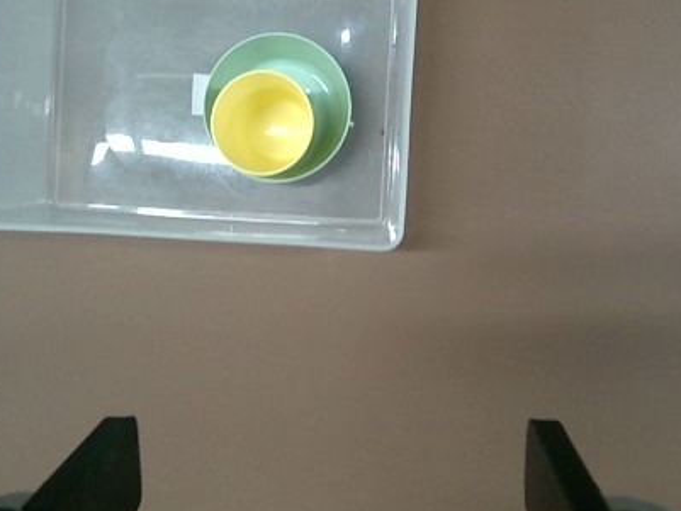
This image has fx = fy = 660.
tool tip to the yellow cup, in tool frame
Answer in cm. Return JSON. Use signs: + is right and down and forward.
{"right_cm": -7.8, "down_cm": -10.2, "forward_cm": 35.6}
Must the end effector translate rightward to align with the mint-green bowl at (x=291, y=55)? Return JSON.
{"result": false}
Along the viewing direction, how far away is the mint-green bowl in cm? Return JSON.
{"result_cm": 55.5}
What up/down adjustment of the end effector, in its own frame, centers it on the mint-green bowl in cm? Return JSON. Count down as positive.
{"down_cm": -15.9}
